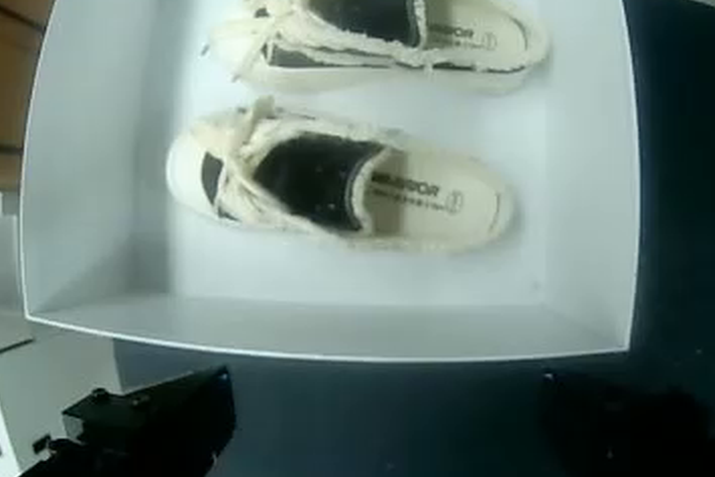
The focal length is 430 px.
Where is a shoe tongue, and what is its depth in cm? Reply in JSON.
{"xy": [316, 172], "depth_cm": 27.8}
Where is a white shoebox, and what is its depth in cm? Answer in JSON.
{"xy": [126, 263], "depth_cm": 32.9}
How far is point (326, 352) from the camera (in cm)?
21.4
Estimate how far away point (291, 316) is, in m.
0.294
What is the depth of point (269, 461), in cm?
34.7
